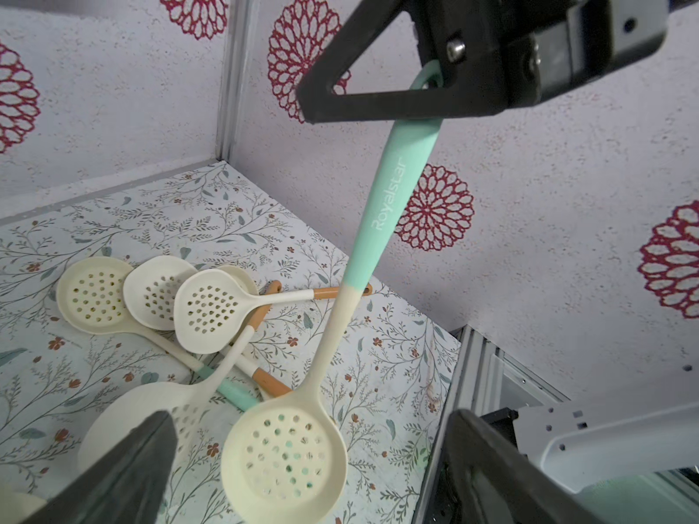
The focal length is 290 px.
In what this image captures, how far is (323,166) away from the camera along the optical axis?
2.214 ft

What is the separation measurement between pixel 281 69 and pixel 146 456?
0.705 metres

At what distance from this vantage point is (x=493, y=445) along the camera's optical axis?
78 millimetres

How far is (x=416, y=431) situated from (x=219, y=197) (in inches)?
22.85

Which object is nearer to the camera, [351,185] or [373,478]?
[373,478]

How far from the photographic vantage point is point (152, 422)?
7.2 centimetres

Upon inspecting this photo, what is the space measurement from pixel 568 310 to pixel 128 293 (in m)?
0.748

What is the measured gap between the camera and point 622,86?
427mm

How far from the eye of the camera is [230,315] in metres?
0.440

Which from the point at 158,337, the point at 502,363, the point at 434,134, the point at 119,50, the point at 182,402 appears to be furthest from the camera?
the point at 502,363

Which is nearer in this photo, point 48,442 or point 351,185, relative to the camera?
point 48,442

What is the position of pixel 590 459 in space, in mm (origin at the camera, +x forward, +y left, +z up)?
(307, -227, -176)

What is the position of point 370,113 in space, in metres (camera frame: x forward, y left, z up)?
(0.115, -0.007, 0.054)

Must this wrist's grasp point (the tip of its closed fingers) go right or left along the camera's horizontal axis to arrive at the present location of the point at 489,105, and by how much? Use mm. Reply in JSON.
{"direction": "right", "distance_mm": 57}

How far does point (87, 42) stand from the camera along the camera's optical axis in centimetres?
41.0

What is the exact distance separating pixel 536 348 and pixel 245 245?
0.627 m

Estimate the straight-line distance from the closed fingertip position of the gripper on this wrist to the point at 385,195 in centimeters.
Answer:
9.5

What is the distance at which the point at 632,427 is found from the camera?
11.45 inches

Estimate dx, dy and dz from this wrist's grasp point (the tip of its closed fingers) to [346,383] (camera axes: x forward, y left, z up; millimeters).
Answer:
(379, -1, -133)

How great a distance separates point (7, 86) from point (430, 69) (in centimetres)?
58.5

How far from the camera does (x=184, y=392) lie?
27.3 centimetres

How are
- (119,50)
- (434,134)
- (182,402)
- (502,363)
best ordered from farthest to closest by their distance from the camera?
(502,363), (119,50), (182,402), (434,134)

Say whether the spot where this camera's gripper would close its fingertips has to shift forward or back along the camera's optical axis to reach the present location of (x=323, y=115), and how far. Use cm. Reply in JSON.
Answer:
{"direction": "forward", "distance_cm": 2.7}

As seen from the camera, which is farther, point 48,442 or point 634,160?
point 634,160

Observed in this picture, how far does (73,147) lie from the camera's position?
0.466 m

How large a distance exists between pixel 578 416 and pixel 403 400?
23.4 centimetres

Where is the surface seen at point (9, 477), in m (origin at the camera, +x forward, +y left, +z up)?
(0.253, 0.333, -0.199)
